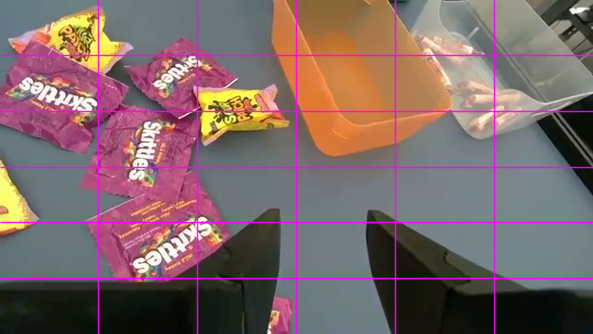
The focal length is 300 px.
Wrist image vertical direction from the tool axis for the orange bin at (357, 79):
up
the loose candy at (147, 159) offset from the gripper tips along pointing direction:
13.3 centimeters
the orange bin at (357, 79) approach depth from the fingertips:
27.4 centimeters
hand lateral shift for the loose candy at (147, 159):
13.2 centimeters to the left
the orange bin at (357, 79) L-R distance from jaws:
5.8 centimeters to the right
